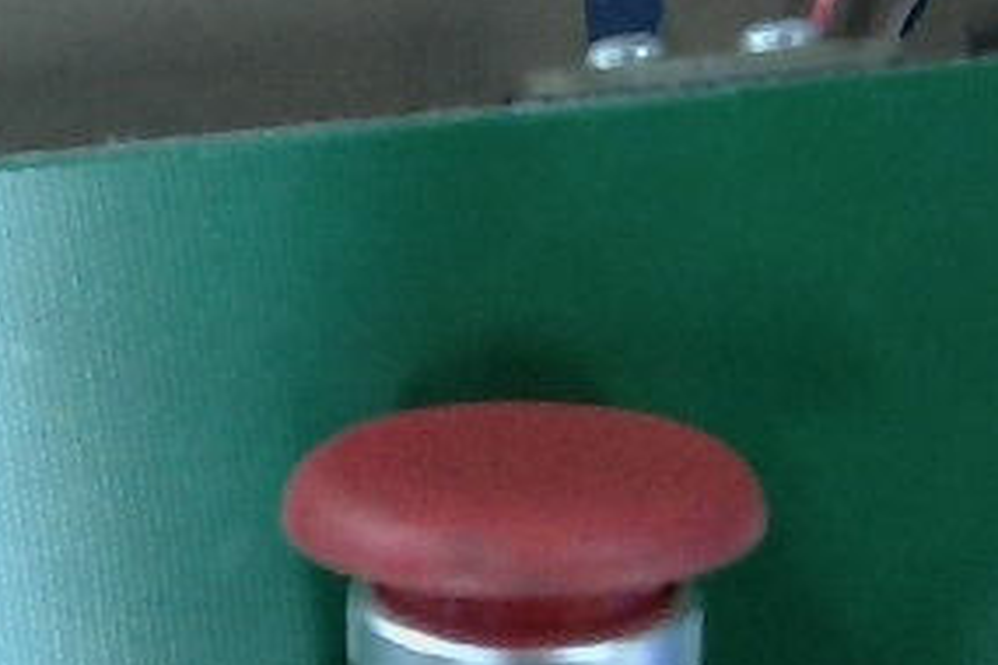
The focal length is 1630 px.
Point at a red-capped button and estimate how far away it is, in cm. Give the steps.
Pixel: (491, 516)
Edges: (285, 521), (765, 521)
Apparent size = 765 - 285 = 480 px
Actual size ≈ 4.0 cm
Depth = focal length * actual size / apparent size = 1630 * 4.0 / 480 = 13.6 cm
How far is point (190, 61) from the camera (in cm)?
22.2
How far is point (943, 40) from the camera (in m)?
0.212
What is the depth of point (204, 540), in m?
0.159
